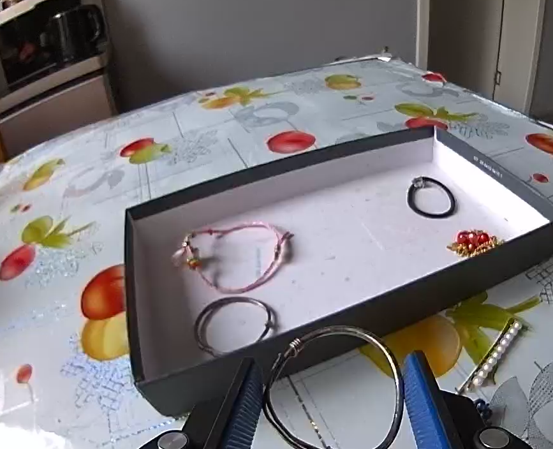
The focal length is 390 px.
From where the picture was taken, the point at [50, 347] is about 254 mm away.
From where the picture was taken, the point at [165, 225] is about 319 mm away.
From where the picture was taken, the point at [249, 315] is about 248 mm away.
